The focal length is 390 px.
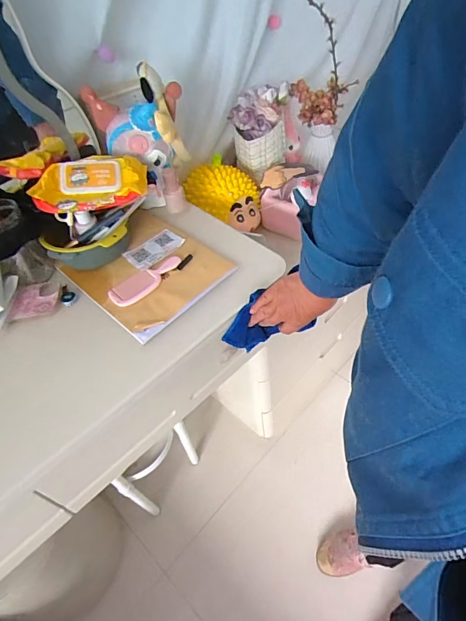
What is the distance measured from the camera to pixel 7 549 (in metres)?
0.52

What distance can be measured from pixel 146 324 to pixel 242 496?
0.77 meters

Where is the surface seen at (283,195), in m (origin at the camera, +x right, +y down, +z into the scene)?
(0.117, -0.266, 0.891)

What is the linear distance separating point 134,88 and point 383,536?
2.725ft

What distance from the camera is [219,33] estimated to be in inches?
49.19

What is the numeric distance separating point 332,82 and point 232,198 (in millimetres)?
369

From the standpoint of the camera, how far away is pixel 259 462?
117.6 cm

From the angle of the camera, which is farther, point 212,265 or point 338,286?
point 212,265

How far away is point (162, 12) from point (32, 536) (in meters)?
1.20

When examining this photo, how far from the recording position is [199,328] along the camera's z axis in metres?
0.59

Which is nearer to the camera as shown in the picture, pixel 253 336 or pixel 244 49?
pixel 253 336

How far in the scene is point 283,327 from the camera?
61.2cm

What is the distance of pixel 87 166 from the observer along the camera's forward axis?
0.64 m

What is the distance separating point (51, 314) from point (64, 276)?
0.08 metres

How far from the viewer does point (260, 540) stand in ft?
3.50

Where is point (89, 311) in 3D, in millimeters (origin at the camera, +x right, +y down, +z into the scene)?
(-235, 2, 632)

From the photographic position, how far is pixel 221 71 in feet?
4.71

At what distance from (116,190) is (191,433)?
80.2 cm

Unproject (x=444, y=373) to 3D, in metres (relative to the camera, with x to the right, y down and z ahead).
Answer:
(0.085, 0.026, 0.155)

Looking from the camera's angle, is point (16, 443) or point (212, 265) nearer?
point (16, 443)

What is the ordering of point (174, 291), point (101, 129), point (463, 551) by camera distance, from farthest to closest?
point (101, 129) → point (174, 291) → point (463, 551)

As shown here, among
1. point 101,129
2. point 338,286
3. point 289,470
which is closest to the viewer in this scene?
point 338,286

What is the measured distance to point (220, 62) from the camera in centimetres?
139.3
